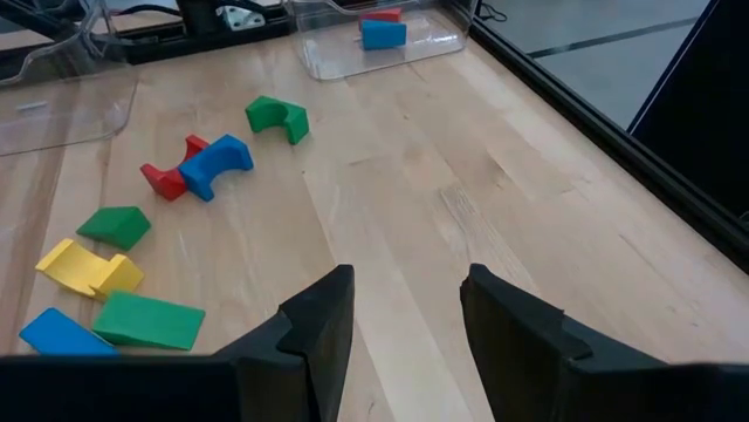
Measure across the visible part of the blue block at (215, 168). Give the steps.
True span ≈ 6.7 cm
Edges: (187, 187), (247, 147)
Apparent span = √((247 - 187)² + (187 - 147)²) = 72 px
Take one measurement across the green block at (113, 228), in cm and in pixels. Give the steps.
True span ≈ 3.9 cm
Edges: (101, 241), (135, 207)
Apparent span = √((135 - 101)² + (241 - 207)²) = 48 px
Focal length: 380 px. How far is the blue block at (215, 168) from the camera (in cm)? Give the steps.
Depth = focal length · true span / apparent span = 380 · 6.7 / 72 = 35.4 cm
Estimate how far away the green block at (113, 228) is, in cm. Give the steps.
Depth = focal length · true span / apparent span = 380 · 3.9 / 48 = 30.9 cm
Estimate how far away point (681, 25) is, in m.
2.364
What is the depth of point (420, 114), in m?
0.440
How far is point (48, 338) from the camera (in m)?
0.259
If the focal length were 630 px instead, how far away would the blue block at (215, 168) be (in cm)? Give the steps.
Depth = focal length · true span / apparent span = 630 · 6.7 / 72 = 58.6 cm
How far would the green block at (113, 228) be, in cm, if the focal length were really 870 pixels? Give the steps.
Depth = focal length · true span / apparent span = 870 · 3.9 / 48 = 70.7 cm
